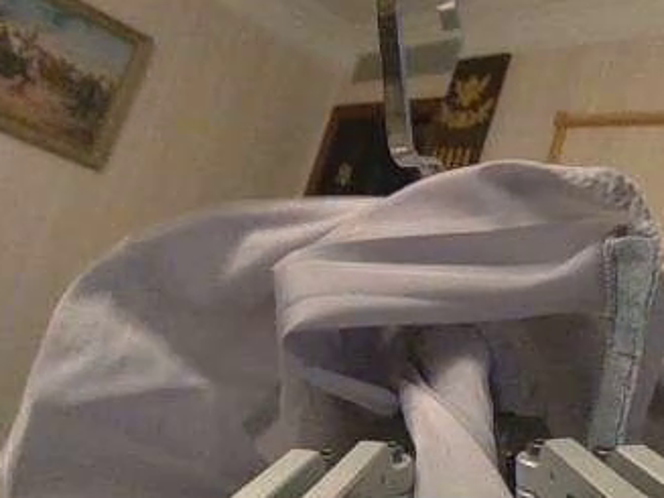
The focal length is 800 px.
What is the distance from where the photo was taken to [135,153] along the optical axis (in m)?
3.575

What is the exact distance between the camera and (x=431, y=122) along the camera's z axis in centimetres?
333.0

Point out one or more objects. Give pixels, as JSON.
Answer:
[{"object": "hook", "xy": [390, 57]}]

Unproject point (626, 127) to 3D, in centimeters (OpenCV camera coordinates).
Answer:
(96.1, -39.9, 253.4)

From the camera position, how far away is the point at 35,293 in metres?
3.402

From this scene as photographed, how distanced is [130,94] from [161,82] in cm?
15.2

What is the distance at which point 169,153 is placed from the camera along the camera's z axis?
3662mm

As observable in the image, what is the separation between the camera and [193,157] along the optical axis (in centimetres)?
372.5

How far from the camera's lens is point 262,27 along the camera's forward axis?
3855 mm

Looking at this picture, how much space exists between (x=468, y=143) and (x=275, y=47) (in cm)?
126.2

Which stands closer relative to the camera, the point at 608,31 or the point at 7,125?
the point at 608,31

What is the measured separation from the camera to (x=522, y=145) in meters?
2.888

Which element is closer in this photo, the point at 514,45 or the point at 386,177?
the point at 514,45

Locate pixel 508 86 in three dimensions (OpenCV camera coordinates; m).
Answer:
(0.686, -0.631, 3.056)

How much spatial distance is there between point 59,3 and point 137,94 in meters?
0.467

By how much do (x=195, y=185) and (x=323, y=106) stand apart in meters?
0.799

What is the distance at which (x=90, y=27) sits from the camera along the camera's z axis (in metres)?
3.410

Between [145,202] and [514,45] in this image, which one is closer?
[514,45]
